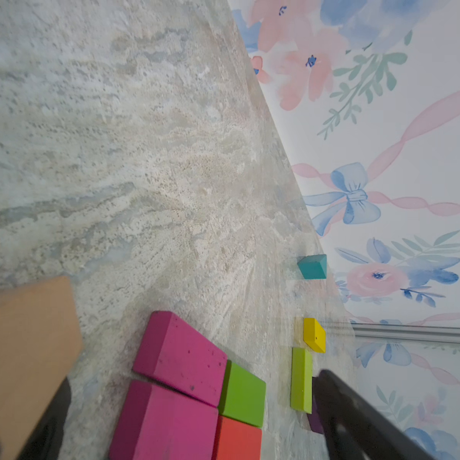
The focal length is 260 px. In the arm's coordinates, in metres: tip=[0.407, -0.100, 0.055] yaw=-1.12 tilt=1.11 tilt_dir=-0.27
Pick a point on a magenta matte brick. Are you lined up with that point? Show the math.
Magenta matte brick: pixel (177, 358)
Spot straight below the gripper: (121, 366)
Offset right in the image: about 0.022 m
Offset up in the image: about 0.002 m
Image right, in the arm's axes = (cos(yaw), sin(yaw)) = (cos(-1.12), sin(-1.12)) = (0.436, -0.900)
Image up, in the arm's axes = (-sin(yaw), cos(yaw)) = (0.900, 0.436)
Move = offset right * image right + offset up * image up = 0.022 * (0.436, -0.900) + 0.002 * (0.900, 0.436) = (0.011, -0.019) m
New position = tip + move = (0.407, -0.100) + (0.011, -0.019) = (0.418, -0.119) m
Length of the move = sqrt(0.011^2 + (-0.019)^2) = 0.022 m
Lined up (within 0.02 m)? 0.022 >= 0.02, so no
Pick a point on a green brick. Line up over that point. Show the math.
Green brick: pixel (243, 388)
Spot straight below the gripper: (121, 366)
Offset right in the image: about 0.092 m
Offset up in the image: about -0.025 m
Image right, in the arm's axes = (cos(yaw), sin(yaw)) = (cos(-1.12), sin(-1.12)) = (0.436, -0.900)
Image up, in the arm's axes = (-sin(yaw), cos(yaw)) = (0.900, 0.436)
Move = offset right * image right + offset up * image up = 0.092 * (0.436, -0.900) + (-0.025) * (0.900, 0.436) = (0.018, -0.094) m
New position = tip + move = (0.407, -0.100) + (0.018, -0.094) = (0.425, -0.194) m
Length of the move = sqrt(0.018^2 + (-0.094)^2) = 0.096 m
Lined up already (within 0.02 m)? 0.096 >= 0.02, so no
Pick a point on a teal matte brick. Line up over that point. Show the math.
Teal matte brick: pixel (312, 265)
Spot straight below the gripper: (121, 366)
Offset right in the image: about 0.305 m
Offset up in the image: about 0.080 m
Image right, in the arm's axes = (cos(yaw), sin(yaw)) = (cos(-1.12), sin(-1.12)) = (0.436, -0.900)
Image up, in the arm's axes = (-sin(yaw), cos(yaw)) = (0.900, 0.436)
Move = offset right * image right + offset up * image up = 0.305 * (0.436, -0.900) + 0.080 * (0.900, 0.436) = (0.205, -0.240) m
New position = tip + move = (0.407, -0.100) + (0.205, -0.240) = (0.612, -0.340) m
Length of the move = sqrt(0.205^2 + (-0.240)^2) = 0.316 m
Lined up already (within 0.02 m)? 0.316 >= 0.02, so no
